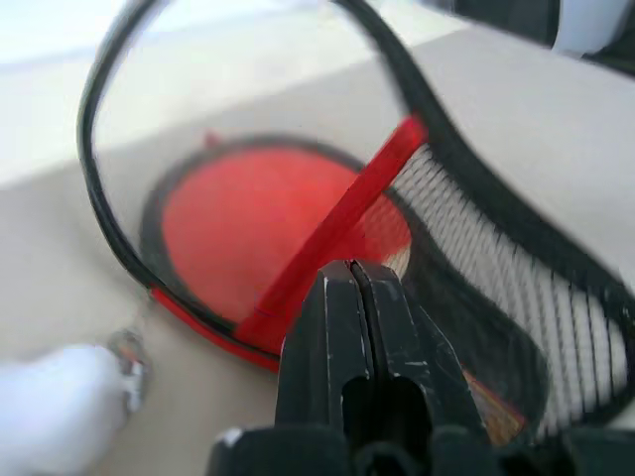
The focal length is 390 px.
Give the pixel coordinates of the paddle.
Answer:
(253, 232)

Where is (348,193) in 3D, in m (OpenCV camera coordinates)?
(0.010, -0.015, 0.121)

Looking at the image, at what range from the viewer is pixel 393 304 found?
0.231 ft

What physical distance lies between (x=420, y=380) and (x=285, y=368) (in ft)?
0.075

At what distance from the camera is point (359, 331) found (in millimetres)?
65

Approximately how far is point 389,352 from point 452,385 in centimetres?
1.1

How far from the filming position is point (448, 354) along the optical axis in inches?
2.52

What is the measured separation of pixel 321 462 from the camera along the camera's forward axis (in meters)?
0.048

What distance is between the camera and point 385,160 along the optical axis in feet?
0.381

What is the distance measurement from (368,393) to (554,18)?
3.776 ft

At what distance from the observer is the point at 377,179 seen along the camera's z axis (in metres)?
0.118

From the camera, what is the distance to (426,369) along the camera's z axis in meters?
0.061

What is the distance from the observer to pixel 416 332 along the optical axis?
66 millimetres

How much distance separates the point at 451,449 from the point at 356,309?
0.086 ft

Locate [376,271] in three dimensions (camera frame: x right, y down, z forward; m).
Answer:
(0.012, 0.006, 0.079)
